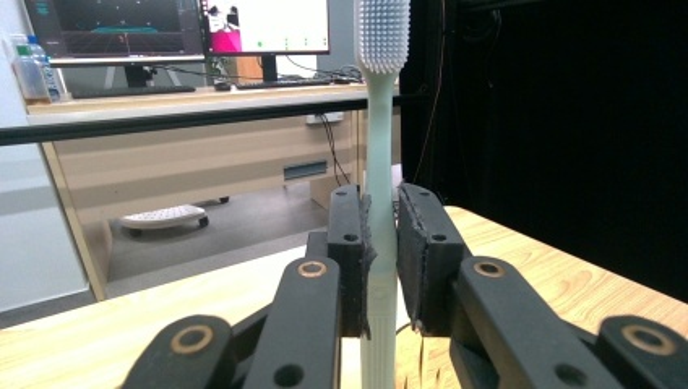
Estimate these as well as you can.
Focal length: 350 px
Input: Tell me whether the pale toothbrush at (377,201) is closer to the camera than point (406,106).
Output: yes
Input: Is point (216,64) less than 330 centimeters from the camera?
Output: yes
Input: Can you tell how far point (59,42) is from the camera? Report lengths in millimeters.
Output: I'd estimate 1439 millimeters.
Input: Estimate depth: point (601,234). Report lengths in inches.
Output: Close to 44.6 inches.
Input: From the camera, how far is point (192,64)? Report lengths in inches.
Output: It's roughly 67.0 inches from the lens.
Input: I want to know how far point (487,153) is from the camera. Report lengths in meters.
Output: Its depth is about 1.481 meters.
